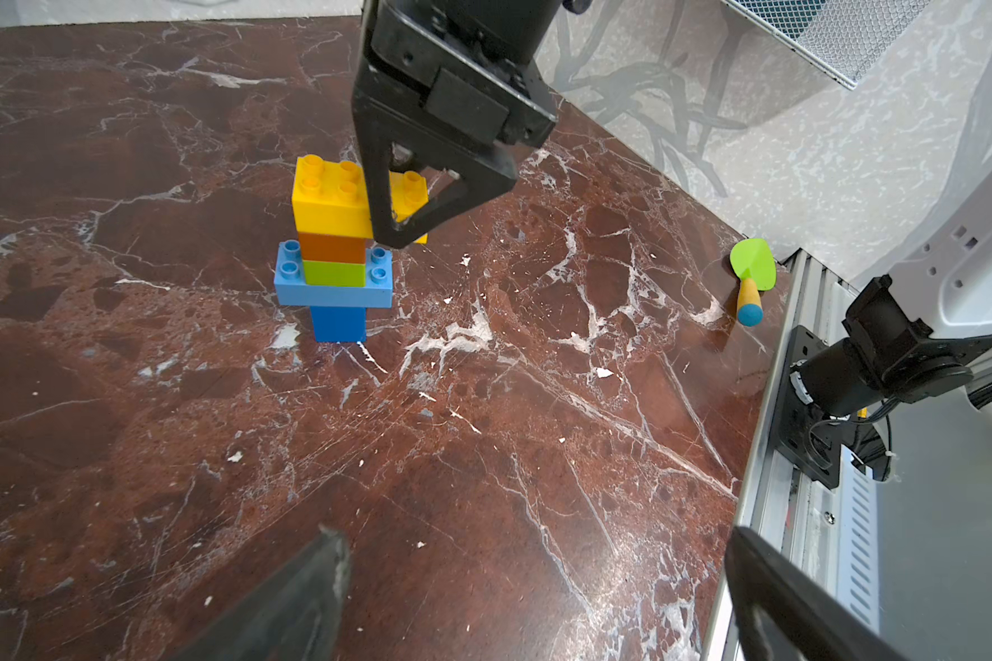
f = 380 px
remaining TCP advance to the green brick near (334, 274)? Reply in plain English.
Along where the gripper points, the separation between its tips and the green brick near (334, 274) is 14.7 cm.
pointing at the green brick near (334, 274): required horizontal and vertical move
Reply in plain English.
Before approaching the green brick near (334, 274), the arm must first move 11.7 cm to the left and 1.8 cm up.
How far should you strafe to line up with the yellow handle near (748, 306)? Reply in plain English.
Measured sideways from the fingers, the position of the yellow handle near (748, 306) is 23.5 cm to the right.
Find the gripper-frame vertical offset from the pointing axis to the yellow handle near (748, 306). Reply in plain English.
For the arm to point straight at the yellow handle near (748, 306), its up/down shift in gripper coordinates is 7.6 cm down.
